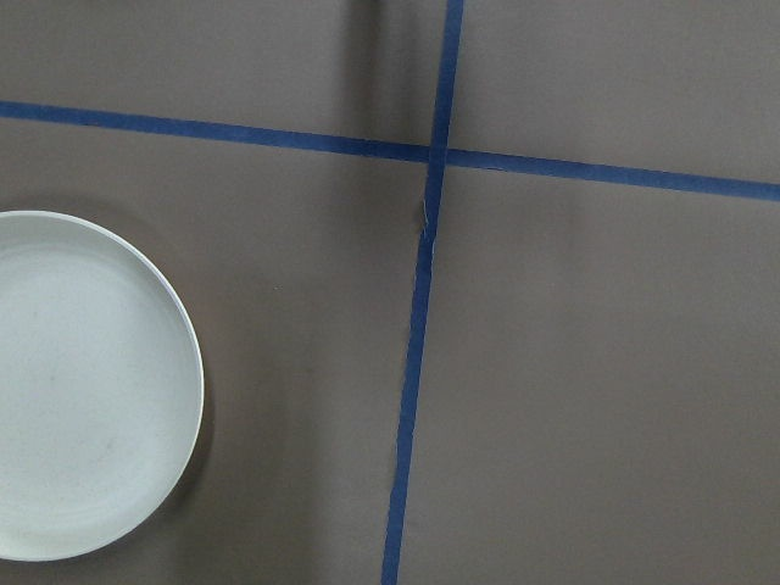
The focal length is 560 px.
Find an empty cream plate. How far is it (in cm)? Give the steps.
Pixel: (85, 383)
Edge pixels: (102, 228), (102, 547)
Size in pixels = 547 - 228 = 319 px
Physical size: about 18.7 cm
Depth = focal length * physical size / size in pixels = 560 * 18.7 / 319 = 32.8 cm
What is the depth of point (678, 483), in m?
0.346
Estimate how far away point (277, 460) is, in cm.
35.0
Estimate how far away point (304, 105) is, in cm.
34.2
